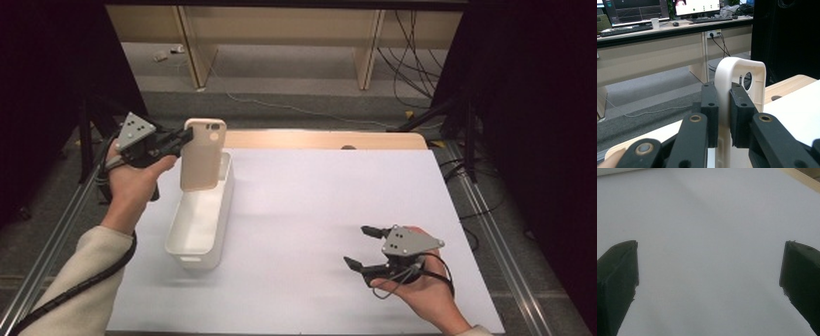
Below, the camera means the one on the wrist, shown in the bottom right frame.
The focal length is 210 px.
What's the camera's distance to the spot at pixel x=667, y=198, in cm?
The spot at pixel x=667, y=198 sits about 31.5 centimetres away.
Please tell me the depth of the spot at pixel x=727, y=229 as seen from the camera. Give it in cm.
Around 29.2 centimetres.
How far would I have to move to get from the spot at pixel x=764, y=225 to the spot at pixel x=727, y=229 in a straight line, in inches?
That's roughly 2.4 inches.
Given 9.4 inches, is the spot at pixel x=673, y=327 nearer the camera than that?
yes
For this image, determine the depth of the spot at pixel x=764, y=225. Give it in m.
Somewhere near 0.315 metres.
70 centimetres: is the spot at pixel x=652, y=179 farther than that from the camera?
no
